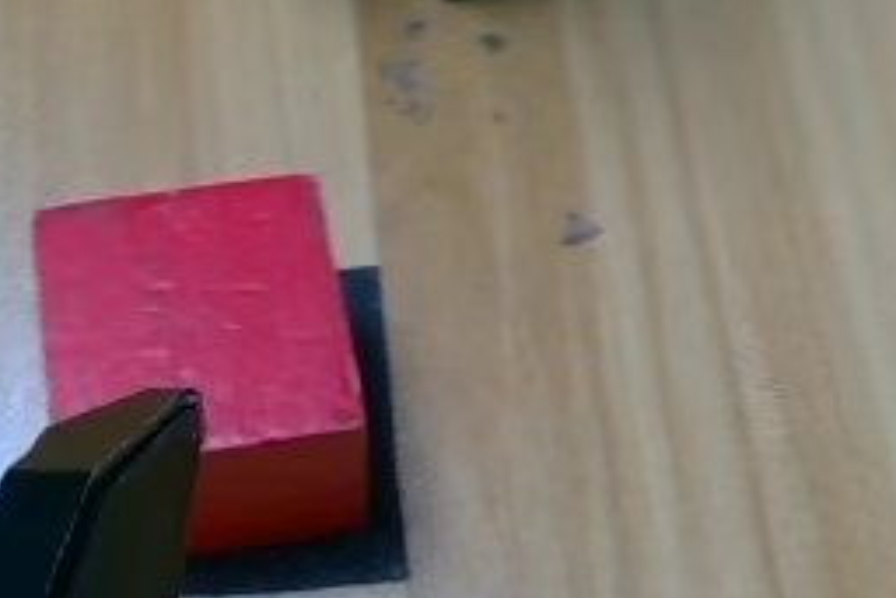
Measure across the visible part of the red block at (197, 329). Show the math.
True span ≈ 5.1 cm
Edges: (179, 190), (227, 551)
Span in pixels = √((227 - 179)² + (551 - 190)²) = 364 px
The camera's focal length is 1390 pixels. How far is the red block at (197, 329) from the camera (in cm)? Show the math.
Distance = focal length × true span / span in pixels = 1390 × 5.1 / 364 = 19.5 cm
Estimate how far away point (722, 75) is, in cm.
24.9
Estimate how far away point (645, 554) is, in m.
0.21
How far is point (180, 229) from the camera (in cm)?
18.6
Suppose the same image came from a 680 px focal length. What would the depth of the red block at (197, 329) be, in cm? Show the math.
Distance = focal length × true span / span in pixels = 680 × 5.1 / 364 = 9.5 cm
